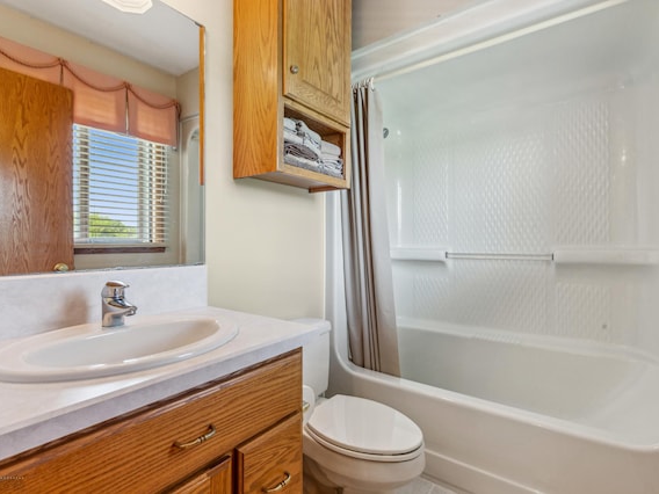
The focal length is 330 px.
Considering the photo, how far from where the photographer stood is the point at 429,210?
8.06ft

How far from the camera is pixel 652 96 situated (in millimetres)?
1614

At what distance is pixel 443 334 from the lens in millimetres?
2170

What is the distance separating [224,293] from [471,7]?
1.60 metres

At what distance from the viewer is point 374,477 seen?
41.3 inches

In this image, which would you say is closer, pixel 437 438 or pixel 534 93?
pixel 437 438

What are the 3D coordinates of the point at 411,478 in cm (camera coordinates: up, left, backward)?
(-76, -27, -108)

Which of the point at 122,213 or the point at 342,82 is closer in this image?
the point at 122,213

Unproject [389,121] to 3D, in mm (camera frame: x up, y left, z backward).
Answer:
(957, -453, -2490)

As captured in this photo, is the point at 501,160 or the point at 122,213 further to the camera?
the point at 501,160

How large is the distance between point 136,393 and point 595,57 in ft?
8.09

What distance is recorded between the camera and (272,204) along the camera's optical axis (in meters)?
1.56

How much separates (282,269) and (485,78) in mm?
1645

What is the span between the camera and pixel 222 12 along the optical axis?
4.39ft

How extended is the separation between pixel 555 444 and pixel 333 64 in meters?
1.79

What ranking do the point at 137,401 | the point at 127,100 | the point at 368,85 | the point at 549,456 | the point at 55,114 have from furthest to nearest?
the point at 368,85 → the point at 549,456 → the point at 127,100 → the point at 55,114 → the point at 137,401

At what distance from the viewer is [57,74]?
0.90 metres

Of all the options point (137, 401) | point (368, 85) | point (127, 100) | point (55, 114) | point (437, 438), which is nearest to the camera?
point (137, 401)

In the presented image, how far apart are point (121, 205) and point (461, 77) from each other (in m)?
1.92

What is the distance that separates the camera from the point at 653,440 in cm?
110

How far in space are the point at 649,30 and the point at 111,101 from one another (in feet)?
7.40

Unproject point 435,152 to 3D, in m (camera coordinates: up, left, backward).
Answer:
(0.70, -0.78, -2.43)

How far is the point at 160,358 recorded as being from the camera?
2.03 ft
